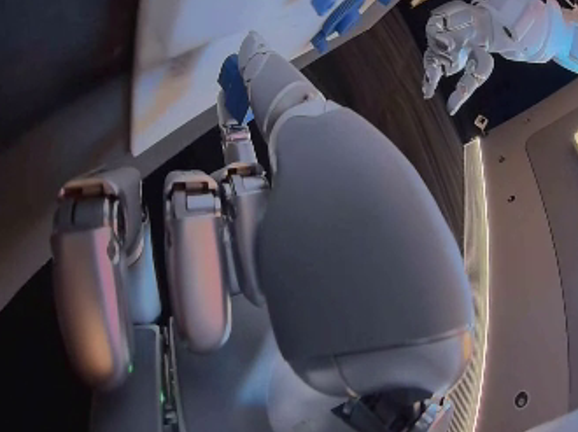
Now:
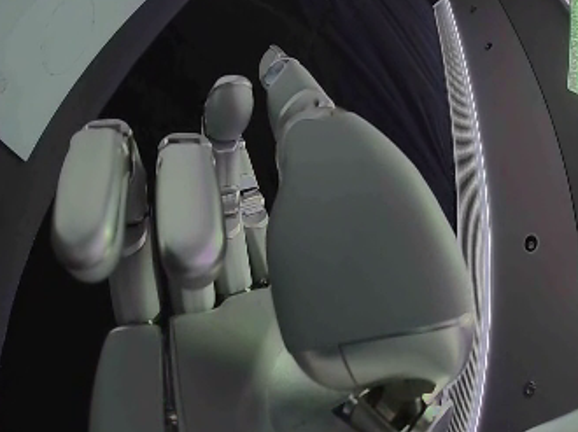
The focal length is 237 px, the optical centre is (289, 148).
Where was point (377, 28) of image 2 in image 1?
[415, 154]
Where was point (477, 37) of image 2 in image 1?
[501, 187]
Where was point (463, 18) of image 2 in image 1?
[490, 165]
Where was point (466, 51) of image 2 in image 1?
[489, 198]
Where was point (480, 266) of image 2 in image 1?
[465, 409]
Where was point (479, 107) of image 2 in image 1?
[492, 254]
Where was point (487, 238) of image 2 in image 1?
[477, 384]
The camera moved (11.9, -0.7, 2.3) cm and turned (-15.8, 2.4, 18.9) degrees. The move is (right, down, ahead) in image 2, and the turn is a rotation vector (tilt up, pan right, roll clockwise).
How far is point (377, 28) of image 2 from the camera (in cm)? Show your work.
Match in image 1: (415, 154)
Lens distortion: too large to triangulate
Depth ≈ 131.1 cm
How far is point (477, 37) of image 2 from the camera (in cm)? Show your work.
Match in image 1: (501, 187)
Lens distortion: too large to triangulate
Depth ≈ 177.8 cm
